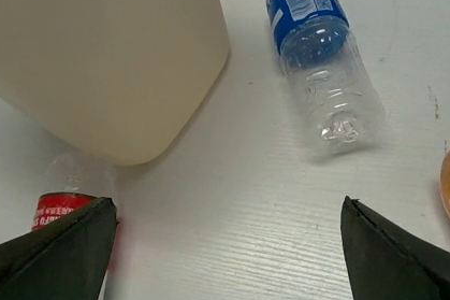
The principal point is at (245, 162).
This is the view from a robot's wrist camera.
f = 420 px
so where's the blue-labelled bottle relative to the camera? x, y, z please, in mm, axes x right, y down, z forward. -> (69, -89, 370)
